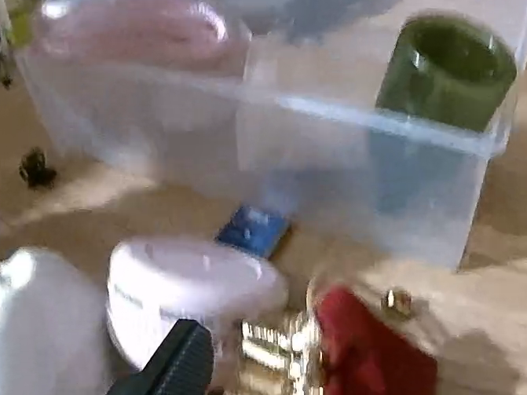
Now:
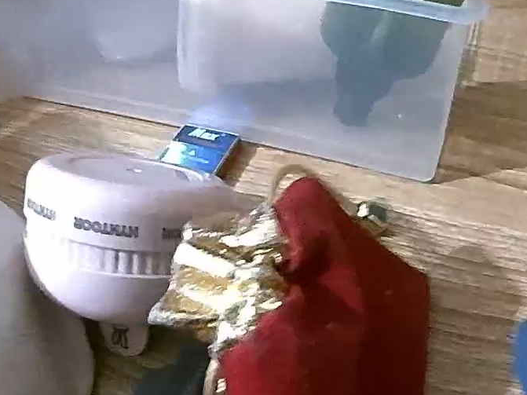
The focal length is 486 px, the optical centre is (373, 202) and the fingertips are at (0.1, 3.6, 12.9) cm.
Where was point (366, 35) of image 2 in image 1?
[402, 150]
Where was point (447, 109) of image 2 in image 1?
[473, 205]
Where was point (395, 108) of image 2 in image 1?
[427, 200]
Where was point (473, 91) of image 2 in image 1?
[500, 180]
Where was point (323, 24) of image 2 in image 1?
[366, 138]
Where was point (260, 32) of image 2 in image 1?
[310, 138]
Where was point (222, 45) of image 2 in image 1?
[277, 144]
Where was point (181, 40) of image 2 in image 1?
[240, 135]
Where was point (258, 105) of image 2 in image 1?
[307, 191]
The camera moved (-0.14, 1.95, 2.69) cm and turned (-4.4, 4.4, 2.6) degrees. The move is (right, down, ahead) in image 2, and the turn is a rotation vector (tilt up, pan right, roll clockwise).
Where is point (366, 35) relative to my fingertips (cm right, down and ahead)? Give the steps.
Same point in image 1: (402, 150)
Lens distortion: too large to triangulate
Estimated depth ≈ 13.7 cm
Right of the camera ≈ -0.2 cm
Down from the camera ≈ -4.9 cm
Offset = (right, down, depth) - fingertips = (-0.2, -4.9, 13.7) - (0.1, 3.6, 12.9) = (-0.3, -8.5, 0.8) cm
Between the fingers? no
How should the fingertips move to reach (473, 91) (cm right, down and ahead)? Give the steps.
Same point in image 1: (500, 180)
Lens distortion: too large to triangulate
Estimated depth ≈ 21.9 cm
Right of the camera ≈ 4.7 cm
Down from the camera ≈ -5.2 cm
Offset = (right, down, depth) - fingertips = (4.7, -5.2, 21.9) - (0.1, 3.6, 12.9) = (4.6, -8.8, 9.0) cm
Between the fingers? no
